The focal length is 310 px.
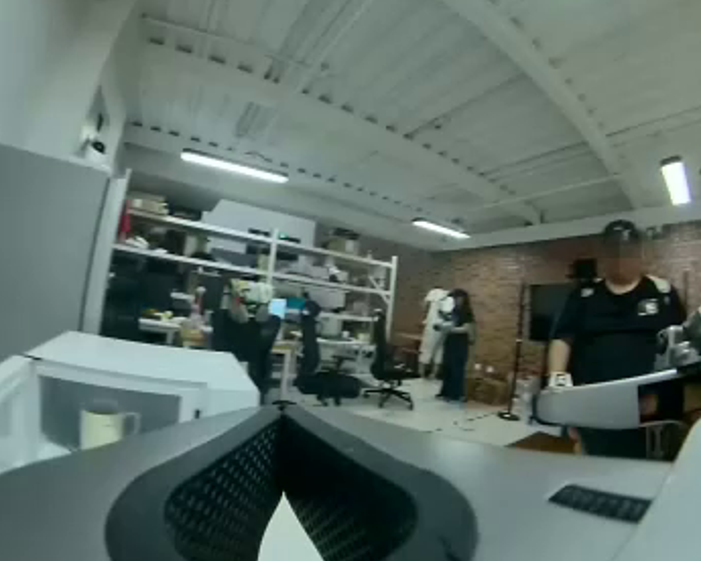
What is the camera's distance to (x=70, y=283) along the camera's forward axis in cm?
64.4

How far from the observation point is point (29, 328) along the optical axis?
22.34 inches

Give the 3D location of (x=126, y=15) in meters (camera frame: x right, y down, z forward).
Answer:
(-1.197, -1.500, 1.055)

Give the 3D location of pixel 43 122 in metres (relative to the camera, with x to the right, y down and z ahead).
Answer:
(-1.427, -0.734, 0.886)

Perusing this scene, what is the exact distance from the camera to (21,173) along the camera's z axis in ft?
1.706

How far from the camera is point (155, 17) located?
1.345 metres

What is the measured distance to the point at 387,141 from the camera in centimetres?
277.5

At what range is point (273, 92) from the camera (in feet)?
6.981

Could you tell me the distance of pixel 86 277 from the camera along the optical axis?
67.7 cm

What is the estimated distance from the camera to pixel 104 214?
27.54 inches

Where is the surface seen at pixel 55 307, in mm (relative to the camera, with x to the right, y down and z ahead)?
(-808, 100, 619)

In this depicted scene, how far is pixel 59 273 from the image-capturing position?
622 millimetres
